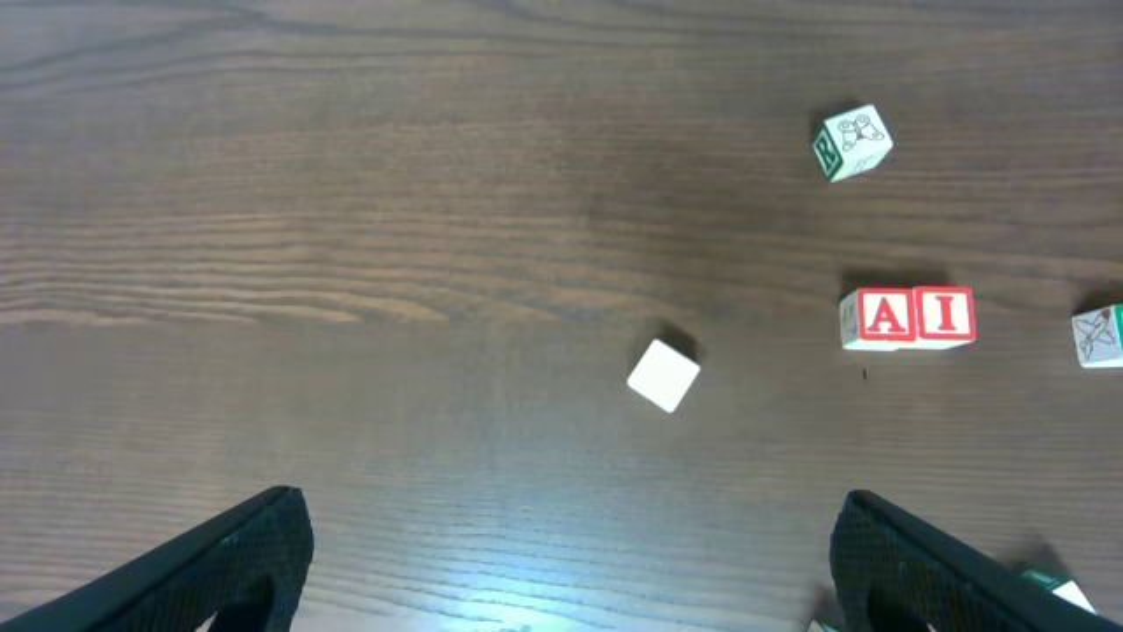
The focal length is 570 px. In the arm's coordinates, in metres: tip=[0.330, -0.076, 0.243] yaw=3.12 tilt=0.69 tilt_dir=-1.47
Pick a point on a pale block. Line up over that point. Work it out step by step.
Pale block: pixel (1097, 334)
Where the gripper would land: (606, 469)
Gap right in the picture: about 0.267 m
Gap up in the picture: about 0.074 m
Picture right, in the arm's axes = (cos(yaw), sin(yaw)) = (cos(3.12), sin(3.12)) = (-1.000, 0.022)
Picture up, in the arm's axes = (-sin(yaw), cos(yaw)) = (-0.022, -1.000)
Move = gap right * picture right + gap up * picture up = 0.267 * (-1.000, 0.022) + 0.074 * (-0.022, -1.000) = (-0.269, -0.068) m
Target = tip + move = (0.330, -0.076) + (-0.269, -0.068) = (0.061, -0.144) m
Distance to move = sqrt((-0.269)^2 + (-0.068)^2) = 0.277 m
Lined up before moving (within 0.02 m)? 0.277 >= 0.02, so no
